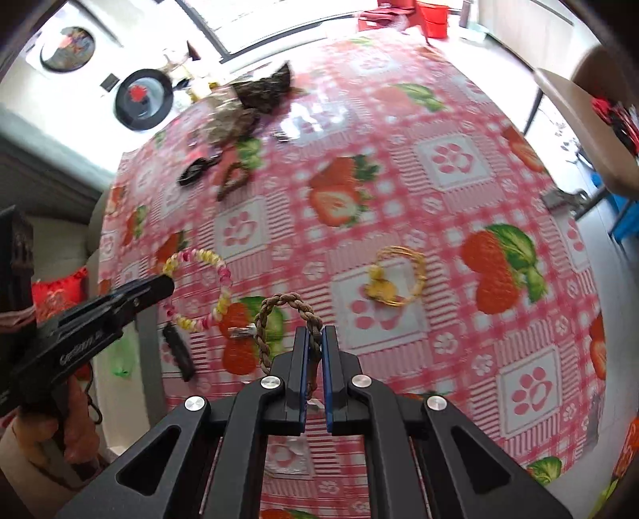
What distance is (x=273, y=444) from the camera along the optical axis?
20.0cm

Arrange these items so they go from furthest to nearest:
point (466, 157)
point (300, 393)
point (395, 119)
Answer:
point (395, 119) > point (466, 157) > point (300, 393)

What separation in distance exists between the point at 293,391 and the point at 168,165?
0.493 m

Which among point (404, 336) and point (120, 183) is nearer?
point (404, 336)

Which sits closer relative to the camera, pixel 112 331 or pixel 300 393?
pixel 300 393

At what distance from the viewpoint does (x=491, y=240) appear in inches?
7.13

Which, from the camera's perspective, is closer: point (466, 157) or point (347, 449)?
point (347, 449)

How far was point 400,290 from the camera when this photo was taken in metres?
0.200

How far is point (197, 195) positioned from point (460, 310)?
360mm

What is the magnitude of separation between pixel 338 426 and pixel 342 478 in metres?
0.183

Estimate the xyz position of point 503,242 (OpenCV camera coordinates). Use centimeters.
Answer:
(17.6, -2.7, 17.6)

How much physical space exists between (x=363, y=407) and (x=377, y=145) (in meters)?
0.263

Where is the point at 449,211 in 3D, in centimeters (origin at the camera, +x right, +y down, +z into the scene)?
(12.9, -5.7, 20.1)

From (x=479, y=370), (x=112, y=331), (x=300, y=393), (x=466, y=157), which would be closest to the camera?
(x=300, y=393)

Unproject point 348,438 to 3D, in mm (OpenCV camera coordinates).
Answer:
(31, 147, 180)

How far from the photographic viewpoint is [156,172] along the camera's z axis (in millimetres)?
405

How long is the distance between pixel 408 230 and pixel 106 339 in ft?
0.792

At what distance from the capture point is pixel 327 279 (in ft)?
0.738

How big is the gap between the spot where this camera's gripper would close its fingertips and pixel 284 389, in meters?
0.056

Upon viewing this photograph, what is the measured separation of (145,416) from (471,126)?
593mm

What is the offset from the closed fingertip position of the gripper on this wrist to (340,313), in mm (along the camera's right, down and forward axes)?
(23, 0, 83)

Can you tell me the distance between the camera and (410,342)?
7.32 inches

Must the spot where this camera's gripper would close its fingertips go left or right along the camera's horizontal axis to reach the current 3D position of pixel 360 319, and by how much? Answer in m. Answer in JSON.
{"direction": "right", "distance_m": 0.039}

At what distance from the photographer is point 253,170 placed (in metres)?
0.296

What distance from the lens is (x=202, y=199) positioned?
31.7cm

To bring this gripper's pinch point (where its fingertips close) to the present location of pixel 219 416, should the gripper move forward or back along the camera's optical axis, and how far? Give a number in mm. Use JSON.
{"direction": "back", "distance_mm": 68}

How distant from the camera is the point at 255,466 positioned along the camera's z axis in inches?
1.64
